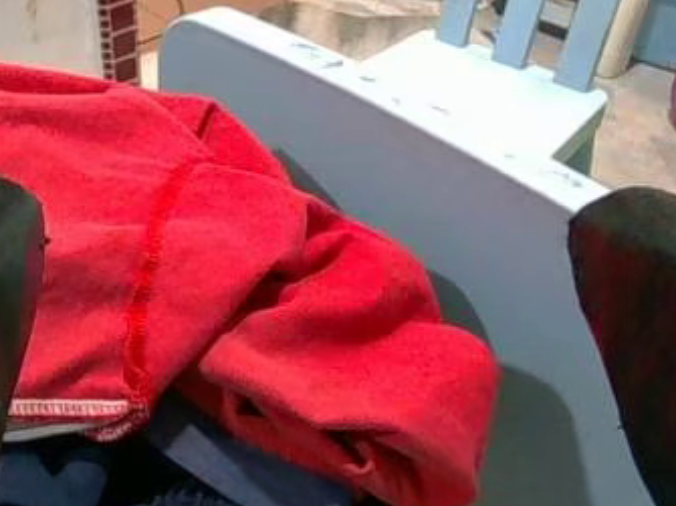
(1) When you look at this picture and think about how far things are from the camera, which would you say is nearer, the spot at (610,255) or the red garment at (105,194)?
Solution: Looks like the spot at (610,255).
